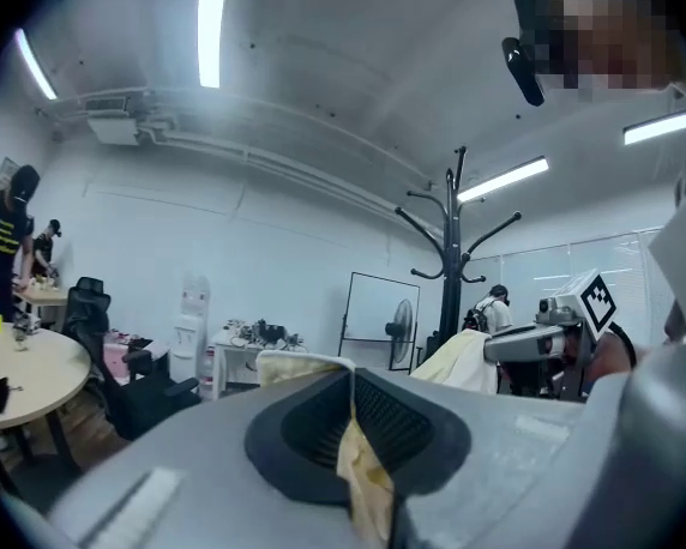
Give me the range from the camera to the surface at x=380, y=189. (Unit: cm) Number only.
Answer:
277
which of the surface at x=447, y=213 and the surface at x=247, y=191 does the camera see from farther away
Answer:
surface at x=247, y=191
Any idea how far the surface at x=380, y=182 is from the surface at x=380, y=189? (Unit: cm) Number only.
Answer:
12
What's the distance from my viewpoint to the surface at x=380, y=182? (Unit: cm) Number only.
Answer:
269
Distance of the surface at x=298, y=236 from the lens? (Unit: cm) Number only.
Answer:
240
